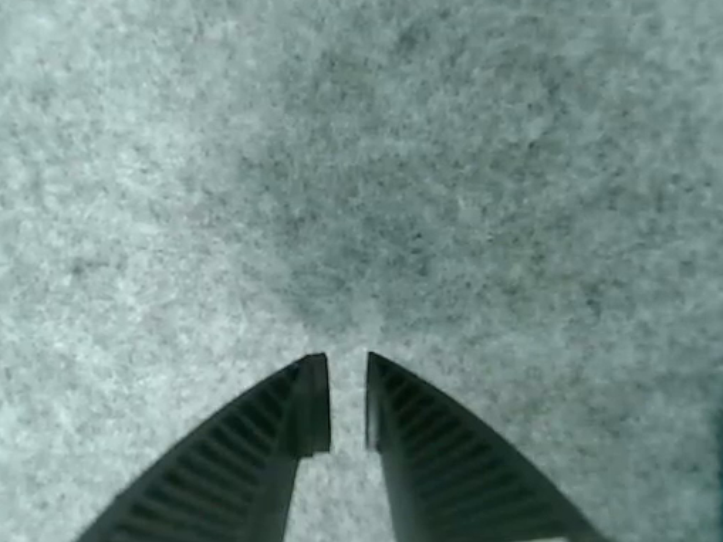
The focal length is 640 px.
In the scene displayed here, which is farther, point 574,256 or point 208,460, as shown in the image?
point 574,256

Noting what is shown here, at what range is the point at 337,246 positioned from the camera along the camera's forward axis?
0.130 meters

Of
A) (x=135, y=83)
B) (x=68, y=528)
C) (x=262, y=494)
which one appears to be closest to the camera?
(x=262, y=494)

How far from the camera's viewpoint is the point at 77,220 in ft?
0.424

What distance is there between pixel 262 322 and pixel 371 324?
0.075ft

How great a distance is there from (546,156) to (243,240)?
62 millimetres

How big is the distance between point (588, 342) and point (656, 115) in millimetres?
48

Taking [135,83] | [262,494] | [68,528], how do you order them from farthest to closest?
[68,528], [135,83], [262,494]

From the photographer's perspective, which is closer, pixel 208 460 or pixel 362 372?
pixel 208 460

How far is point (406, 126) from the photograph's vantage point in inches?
4.86

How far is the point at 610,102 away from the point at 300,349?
0.259 ft

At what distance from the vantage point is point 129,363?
138mm

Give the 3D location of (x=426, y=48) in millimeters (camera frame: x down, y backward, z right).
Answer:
(-42, -120, 12)

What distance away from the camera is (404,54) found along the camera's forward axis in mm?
120

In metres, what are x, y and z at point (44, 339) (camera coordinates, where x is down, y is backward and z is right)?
(0.014, -0.137, -0.067)

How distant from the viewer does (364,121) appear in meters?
0.123

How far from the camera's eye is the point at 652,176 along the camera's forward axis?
12.6cm

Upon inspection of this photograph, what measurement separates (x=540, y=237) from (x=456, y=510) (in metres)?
0.062

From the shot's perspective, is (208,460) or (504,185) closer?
(208,460)

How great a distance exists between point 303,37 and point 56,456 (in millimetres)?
105

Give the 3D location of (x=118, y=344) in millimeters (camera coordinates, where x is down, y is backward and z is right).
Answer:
(15, -136, -51)

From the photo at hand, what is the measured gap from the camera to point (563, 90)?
121 millimetres

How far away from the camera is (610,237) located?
5.09 inches
